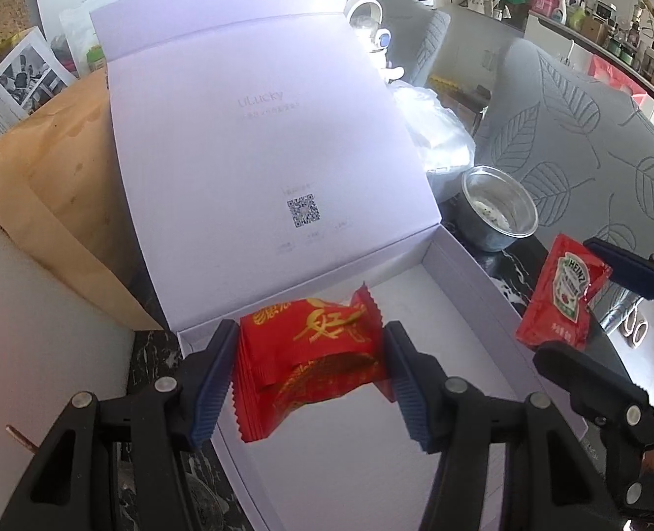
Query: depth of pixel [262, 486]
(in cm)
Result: 17.0 cm.
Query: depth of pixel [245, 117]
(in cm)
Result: 19.0 cm.
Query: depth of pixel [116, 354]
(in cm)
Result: 20.1 cm.
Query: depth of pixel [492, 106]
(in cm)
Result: 39.2 cm.
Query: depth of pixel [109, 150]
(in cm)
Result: 17.0 cm.
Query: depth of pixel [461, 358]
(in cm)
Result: 23.2 cm.
